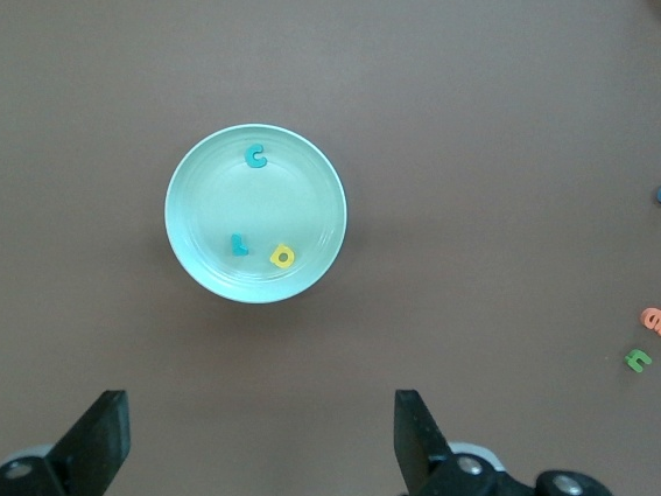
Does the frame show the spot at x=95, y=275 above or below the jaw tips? above
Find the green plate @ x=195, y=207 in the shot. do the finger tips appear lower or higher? lower
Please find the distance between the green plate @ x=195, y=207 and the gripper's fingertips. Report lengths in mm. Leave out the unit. 365
